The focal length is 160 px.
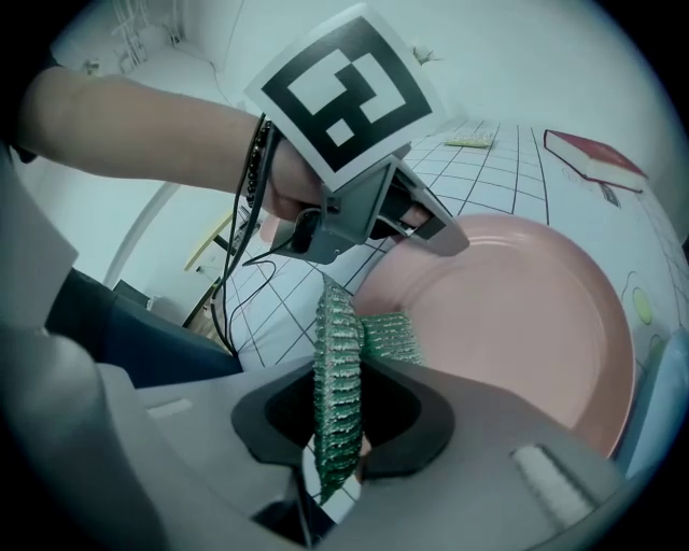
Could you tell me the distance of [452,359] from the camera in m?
0.10

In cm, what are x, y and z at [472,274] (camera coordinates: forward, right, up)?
(12.9, 11.9, 0.2)

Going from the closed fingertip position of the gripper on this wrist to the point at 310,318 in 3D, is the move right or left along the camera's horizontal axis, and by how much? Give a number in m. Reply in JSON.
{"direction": "left", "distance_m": 0.033}

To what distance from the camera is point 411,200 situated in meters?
0.10

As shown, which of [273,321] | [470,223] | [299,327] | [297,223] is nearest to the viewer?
[297,223]

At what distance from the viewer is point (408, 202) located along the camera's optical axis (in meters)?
0.10

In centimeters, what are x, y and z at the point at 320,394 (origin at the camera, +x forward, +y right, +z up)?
(6.5, -1.1, -5.4)

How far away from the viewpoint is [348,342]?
0.08 meters

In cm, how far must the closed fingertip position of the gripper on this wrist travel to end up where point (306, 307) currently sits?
10.3

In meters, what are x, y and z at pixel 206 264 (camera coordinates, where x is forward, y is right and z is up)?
(1.830, -1.883, 0.175)

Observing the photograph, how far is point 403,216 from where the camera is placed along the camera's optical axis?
10.4 cm

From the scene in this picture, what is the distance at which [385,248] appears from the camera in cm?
20.0

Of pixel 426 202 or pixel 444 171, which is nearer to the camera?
pixel 426 202

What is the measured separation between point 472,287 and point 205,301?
2892 millimetres

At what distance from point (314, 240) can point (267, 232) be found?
9.95 inches

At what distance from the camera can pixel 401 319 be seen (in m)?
0.13

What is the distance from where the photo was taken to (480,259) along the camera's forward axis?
0.429 feet

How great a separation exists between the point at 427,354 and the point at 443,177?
291 millimetres

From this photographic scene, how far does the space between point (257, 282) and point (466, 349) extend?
12.30 inches

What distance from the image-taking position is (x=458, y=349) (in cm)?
10.6

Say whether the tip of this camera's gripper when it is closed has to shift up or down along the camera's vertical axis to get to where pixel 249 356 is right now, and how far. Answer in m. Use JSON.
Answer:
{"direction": "down", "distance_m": 0.056}

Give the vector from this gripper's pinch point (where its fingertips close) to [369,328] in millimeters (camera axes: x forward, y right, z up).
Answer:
(16, 27, 13)

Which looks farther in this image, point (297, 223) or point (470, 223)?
point (470, 223)

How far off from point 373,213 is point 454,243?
9.1 cm

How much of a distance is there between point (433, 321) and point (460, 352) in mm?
33

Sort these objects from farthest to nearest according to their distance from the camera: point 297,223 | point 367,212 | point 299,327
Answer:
point 299,327 > point 297,223 > point 367,212

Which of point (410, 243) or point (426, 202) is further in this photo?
point (410, 243)
